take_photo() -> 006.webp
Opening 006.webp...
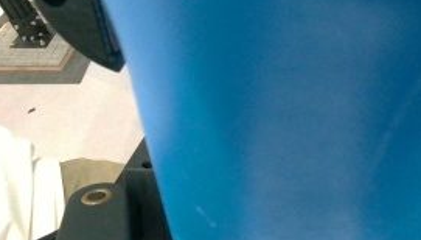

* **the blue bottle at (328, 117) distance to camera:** 41 millimetres
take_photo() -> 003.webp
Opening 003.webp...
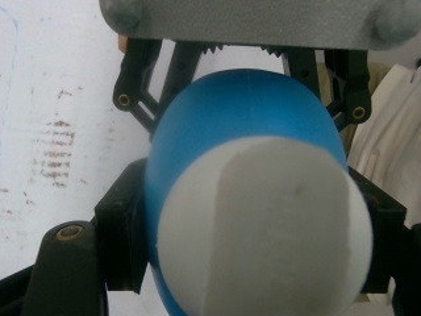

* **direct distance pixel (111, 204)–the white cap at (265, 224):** 38 millimetres
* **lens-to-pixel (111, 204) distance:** 70 millimetres
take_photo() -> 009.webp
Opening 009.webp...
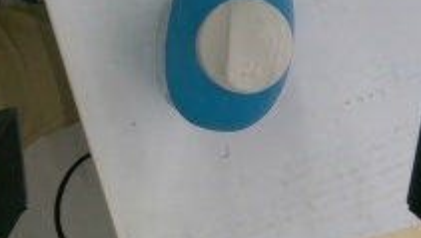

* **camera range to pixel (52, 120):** 449 millimetres
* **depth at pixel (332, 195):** 366 millimetres
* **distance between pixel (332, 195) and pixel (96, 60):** 218 millimetres
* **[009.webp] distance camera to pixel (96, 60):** 326 millimetres
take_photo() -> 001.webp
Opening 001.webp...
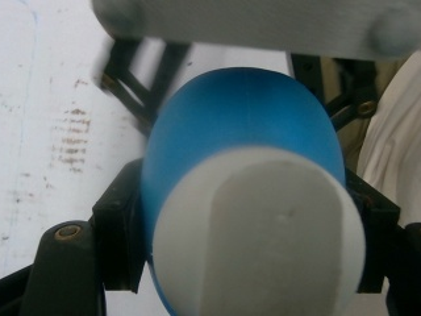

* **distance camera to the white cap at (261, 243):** 55 millimetres
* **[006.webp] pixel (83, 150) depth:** 1226 millimetres
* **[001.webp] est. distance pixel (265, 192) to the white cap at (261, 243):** 10 millimetres
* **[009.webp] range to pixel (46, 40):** 433 millimetres
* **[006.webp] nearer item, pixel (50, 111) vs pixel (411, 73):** pixel (411, 73)
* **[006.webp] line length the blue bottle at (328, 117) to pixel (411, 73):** 10 millimetres
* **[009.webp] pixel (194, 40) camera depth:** 164 millimetres
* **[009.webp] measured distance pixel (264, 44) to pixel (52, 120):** 359 millimetres
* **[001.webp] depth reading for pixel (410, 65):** 399 millimetres
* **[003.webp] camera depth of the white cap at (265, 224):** 53 millimetres
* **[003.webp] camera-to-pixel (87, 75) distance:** 313 millimetres
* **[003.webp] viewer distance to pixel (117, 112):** 315 millimetres
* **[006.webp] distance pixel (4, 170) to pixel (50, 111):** 1096 millimetres
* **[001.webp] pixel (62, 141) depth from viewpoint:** 324 millimetres
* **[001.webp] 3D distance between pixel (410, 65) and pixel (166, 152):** 457 millimetres
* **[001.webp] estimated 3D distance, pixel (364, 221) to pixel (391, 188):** 364 millimetres
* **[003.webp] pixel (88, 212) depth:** 312 millimetres
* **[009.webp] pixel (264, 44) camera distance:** 143 millimetres
